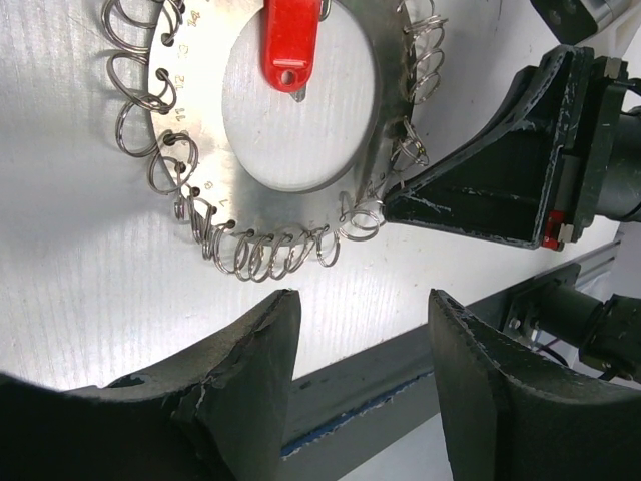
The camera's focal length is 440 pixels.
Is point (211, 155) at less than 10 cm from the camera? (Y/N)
N.
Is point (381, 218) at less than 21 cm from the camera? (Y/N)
N.
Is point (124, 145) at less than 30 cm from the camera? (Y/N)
Y.
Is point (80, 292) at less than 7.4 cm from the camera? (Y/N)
N.
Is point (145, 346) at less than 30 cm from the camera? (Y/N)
Y.
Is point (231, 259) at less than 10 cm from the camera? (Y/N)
N.
